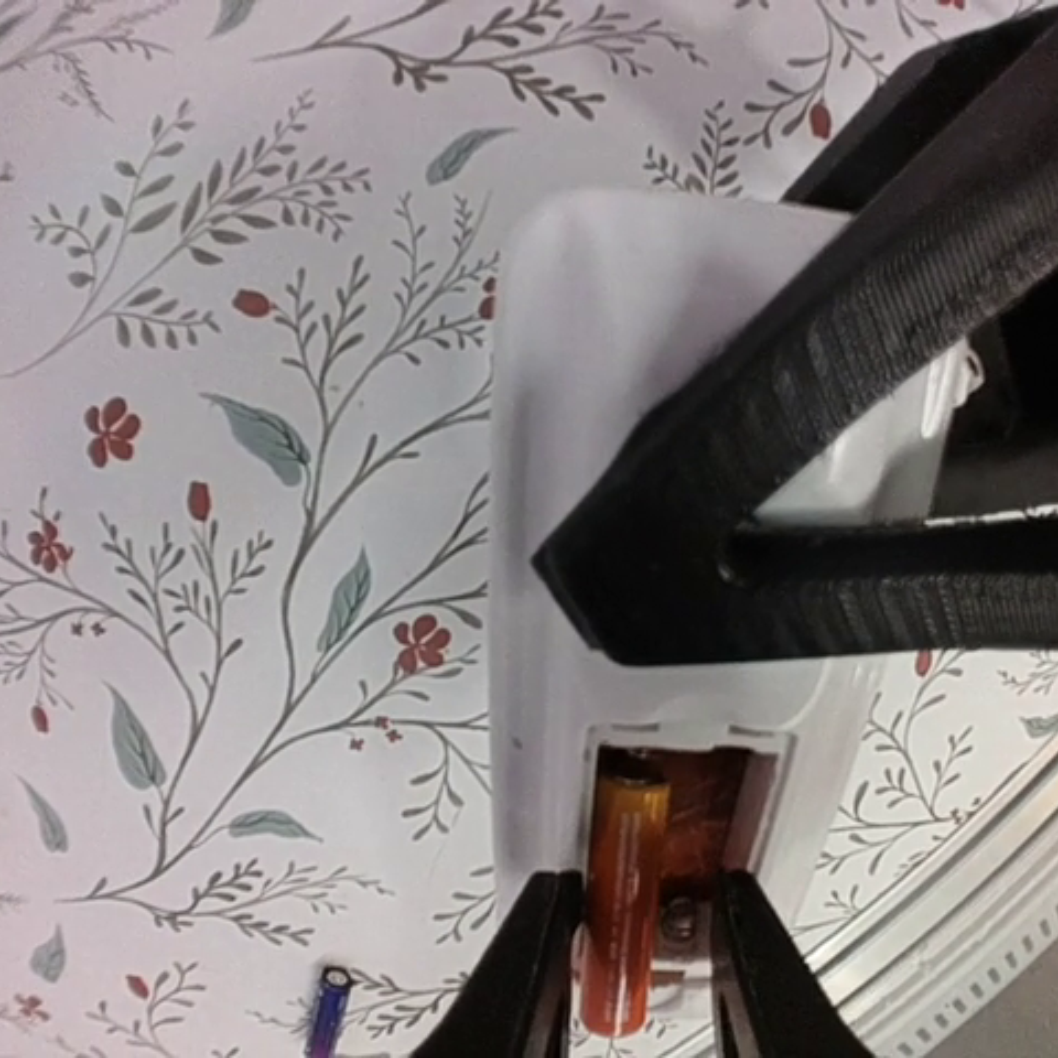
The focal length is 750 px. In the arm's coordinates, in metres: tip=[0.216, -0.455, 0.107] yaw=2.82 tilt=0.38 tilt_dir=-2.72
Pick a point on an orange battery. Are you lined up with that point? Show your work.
Orange battery: pixel (633, 794)
Spot straight below the gripper: (642, 906)
Gap right in the picture ~ -0.002 m
Gap up in the picture ~ 0.019 m
Picture right, in the arm's axes = (cos(yaw), sin(yaw)) = (cos(2.82), sin(2.82)) = (-0.949, 0.316)
Picture up, in the arm's axes = (-sin(yaw), cos(yaw)) = (-0.316, -0.949)
Move = gap right * picture right + gap up * picture up = -0.002 * (-0.949, 0.316) + 0.019 * (-0.316, -0.949) = (-0.004, -0.019) m
New position = tip + move = (0.216, -0.455) + (-0.004, -0.019) = (0.212, -0.474) m
Length of the move = sqrt((-0.004)**2 + (-0.019)**2) = 0.019 m
Lined up (within 0.02 m)? 0.019 < 0.02, so yes
